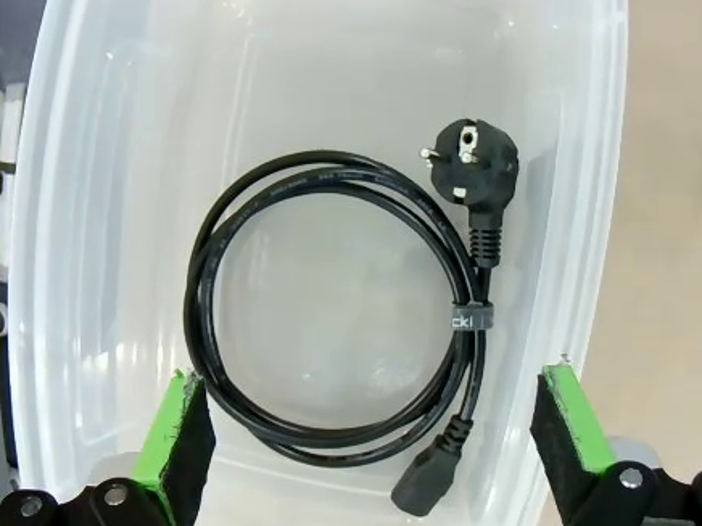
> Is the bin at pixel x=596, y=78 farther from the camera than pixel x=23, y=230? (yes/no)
no
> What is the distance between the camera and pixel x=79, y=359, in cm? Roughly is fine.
24 centimetres
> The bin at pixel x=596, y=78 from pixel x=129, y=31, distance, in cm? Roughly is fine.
20 centimetres
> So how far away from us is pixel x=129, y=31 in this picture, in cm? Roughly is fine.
23 centimetres
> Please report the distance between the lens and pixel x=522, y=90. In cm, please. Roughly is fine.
27 centimetres
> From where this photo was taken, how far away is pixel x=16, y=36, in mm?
1287 millimetres
